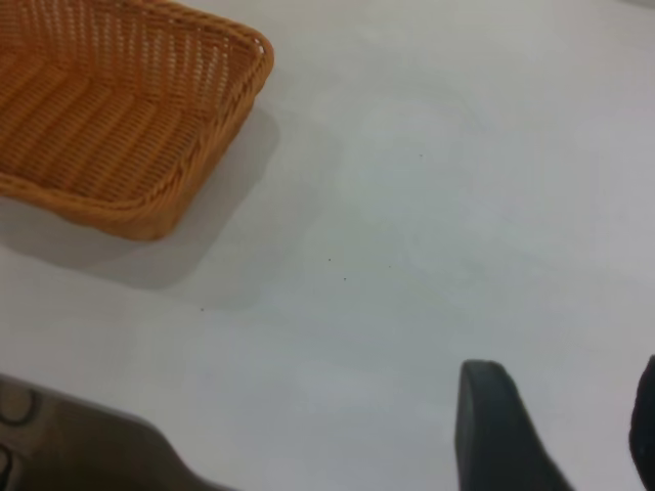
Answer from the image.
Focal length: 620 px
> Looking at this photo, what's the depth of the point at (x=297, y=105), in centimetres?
55.8 cm
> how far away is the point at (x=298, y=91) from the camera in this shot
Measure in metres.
0.566 m
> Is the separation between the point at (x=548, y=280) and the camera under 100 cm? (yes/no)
yes
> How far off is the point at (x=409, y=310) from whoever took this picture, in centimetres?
46.2 cm
